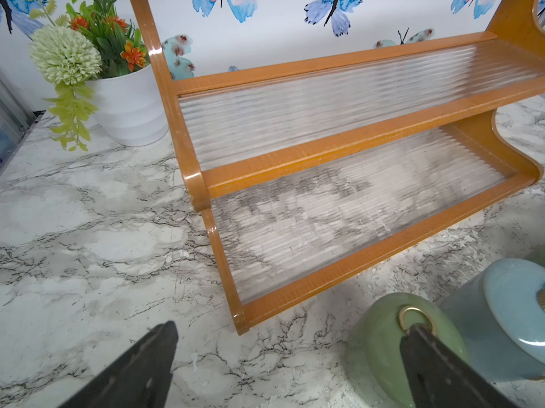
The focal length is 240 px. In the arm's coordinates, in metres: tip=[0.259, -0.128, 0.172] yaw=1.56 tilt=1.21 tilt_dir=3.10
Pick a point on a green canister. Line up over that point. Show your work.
Green canister: pixel (373, 362)
Spot straight below the gripper: (275, 387)
Offset right in the picture: about 0.066 m
Offset up in the picture: about 0.007 m
Picture right, in the arm's axes = (cos(yaw), sin(yaw)) = (cos(1.56), sin(1.56)) = (0.011, 1.000)
Picture up, in the arm's axes = (-sin(yaw), cos(yaw)) = (-1.000, 0.011)
Move = offset right * picture right + offset up * picture up = 0.066 * (0.011, 1.000) + 0.007 * (-1.000, 0.011) = (-0.006, 0.066) m
Goal = tip + move = (0.259, -0.128) + (-0.006, 0.066) = (0.253, -0.062) m
Length of the move = sqrt((-0.006)^2 + 0.066^2) = 0.066 m
Lined up before the move (within 0.02 m)? 0.066 >= 0.02, so no
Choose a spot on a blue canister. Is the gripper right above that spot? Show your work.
Blue canister: pixel (527, 325)
Spot straight below the gripper: (275, 387)
Offset right in the picture: about 0.176 m
Offset up in the picture: about 0.025 m
Picture right, in the arm's axes = (cos(yaw), sin(yaw)) = (cos(1.56), sin(1.56)) = (0.011, 1.000)
Picture up, in the arm's axes = (-sin(yaw), cos(yaw)) = (-1.000, 0.011)
Move = offset right * picture right + offset up * picture up = 0.176 * (0.011, 1.000) + 0.025 * (-1.000, 0.011) = (-0.023, 0.176) m
Goal = tip + move = (0.259, -0.128) + (-0.023, 0.176) = (0.236, 0.048) m
Length of the move = sqrt((-0.023)^2 + 0.176^2) = 0.177 m
Lined up (within 0.02 m)? 0.177 >= 0.02, so no
